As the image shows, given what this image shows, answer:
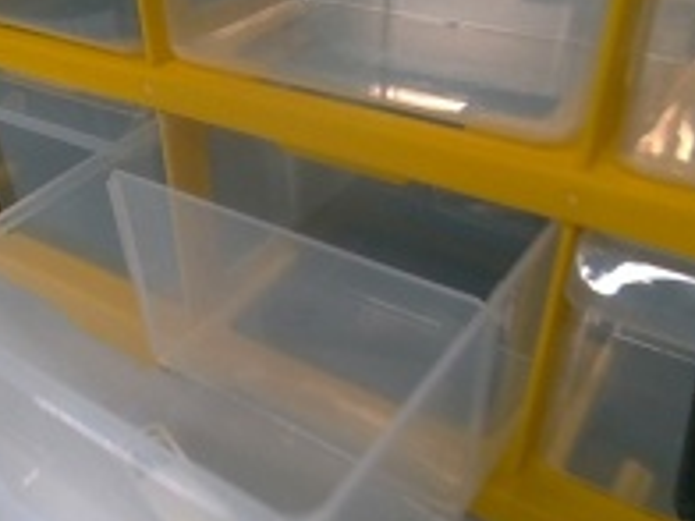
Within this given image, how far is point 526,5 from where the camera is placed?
0.544 feet

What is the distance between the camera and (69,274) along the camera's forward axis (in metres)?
0.212

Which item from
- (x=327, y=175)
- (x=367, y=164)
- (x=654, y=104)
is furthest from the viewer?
(x=327, y=175)

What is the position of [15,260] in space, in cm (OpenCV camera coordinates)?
(-8.6, 0.0, 19.2)

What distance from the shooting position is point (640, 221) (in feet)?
0.538

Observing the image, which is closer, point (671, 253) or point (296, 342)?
point (671, 253)

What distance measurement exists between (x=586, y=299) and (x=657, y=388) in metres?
0.032

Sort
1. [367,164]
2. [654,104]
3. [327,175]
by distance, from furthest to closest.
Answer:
1. [327,175]
2. [367,164]
3. [654,104]

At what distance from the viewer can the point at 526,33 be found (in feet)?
0.553

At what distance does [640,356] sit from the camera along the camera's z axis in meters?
0.187

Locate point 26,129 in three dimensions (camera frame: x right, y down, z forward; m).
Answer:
(-0.120, -0.049, 0.279)

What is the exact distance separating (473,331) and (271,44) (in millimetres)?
98

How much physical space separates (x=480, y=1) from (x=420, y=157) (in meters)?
0.035

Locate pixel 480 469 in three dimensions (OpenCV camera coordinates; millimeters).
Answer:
(34, 54, 200)

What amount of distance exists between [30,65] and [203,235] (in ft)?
0.305

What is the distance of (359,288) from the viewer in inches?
7.21

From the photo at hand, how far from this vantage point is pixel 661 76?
15.9 centimetres

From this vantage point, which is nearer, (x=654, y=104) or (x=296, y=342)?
(x=654, y=104)

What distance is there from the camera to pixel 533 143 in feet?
0.574

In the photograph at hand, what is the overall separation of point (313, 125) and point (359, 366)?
63 millimetres

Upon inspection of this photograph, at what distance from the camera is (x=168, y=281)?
0.738 feet

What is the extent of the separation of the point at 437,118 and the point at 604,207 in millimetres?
44
